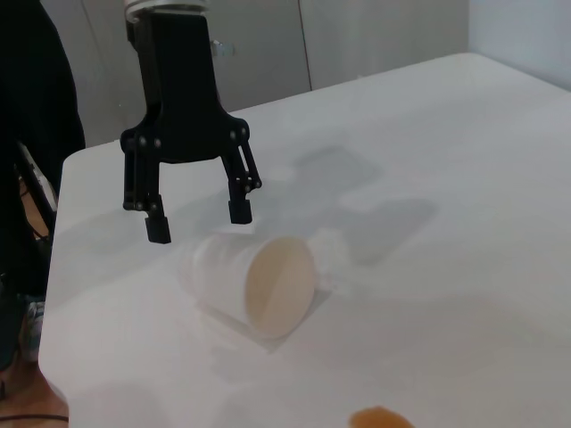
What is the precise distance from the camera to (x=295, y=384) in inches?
13.31

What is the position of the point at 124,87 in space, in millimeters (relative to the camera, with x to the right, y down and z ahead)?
(-558, -427, 1817)

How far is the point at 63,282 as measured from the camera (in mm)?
455

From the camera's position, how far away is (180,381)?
352mm

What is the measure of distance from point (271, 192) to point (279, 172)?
0.04 meters

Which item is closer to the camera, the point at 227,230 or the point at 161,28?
the point at 161,28

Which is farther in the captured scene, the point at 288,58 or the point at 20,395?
the point at 288,58

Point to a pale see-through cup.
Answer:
(263, 285)

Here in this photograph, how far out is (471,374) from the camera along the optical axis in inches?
12.96

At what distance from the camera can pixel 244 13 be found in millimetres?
1772

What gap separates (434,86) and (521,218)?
0.992 ft

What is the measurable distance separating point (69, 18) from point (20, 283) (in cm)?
81.9

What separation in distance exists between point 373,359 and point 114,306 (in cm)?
20.5

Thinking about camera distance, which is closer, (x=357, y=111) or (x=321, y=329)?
(x=321, y=329)

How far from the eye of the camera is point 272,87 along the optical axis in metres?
1.93

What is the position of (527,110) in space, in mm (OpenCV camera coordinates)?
(264, -118, 611)

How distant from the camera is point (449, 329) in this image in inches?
14.18

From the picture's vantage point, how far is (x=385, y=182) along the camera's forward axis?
523mm
